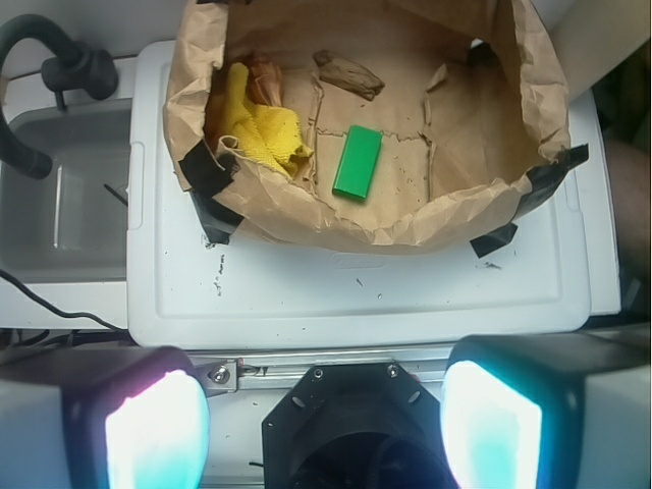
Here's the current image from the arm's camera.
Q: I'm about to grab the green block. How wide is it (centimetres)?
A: About 3.1 cm.
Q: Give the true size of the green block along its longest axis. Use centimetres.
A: About 6.2 cm.
